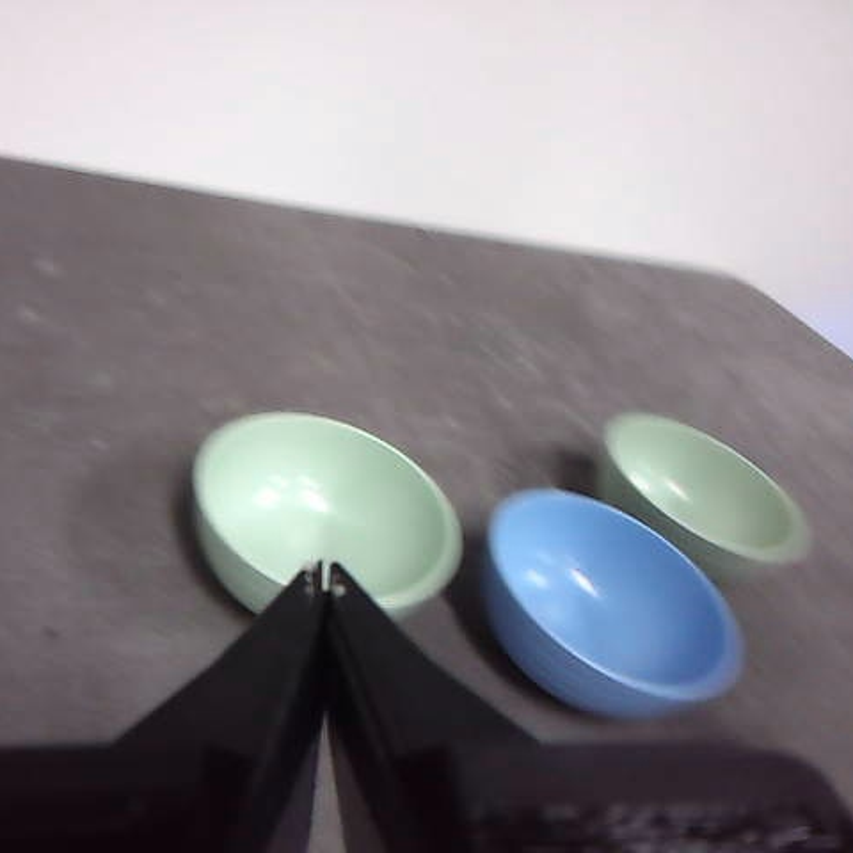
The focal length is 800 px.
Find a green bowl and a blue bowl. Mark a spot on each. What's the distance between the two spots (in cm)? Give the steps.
Green bowl: pixel (295, 489), depth ≈ 46.2 cm
Blue bowl: pixel (599, 608), depth ≈ 47.8 cm
Offset in the image plane ≈ 19.3 cm
Depth offset = 47.8 − 46.2 = 1.6 cm
Distance = √(offset in the image plane² + depth offset²) = √(19.3² + 1.6²) = 19.4 cm
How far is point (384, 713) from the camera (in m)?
0.084
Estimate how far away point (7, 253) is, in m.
0.603
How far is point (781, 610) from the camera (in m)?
0.557
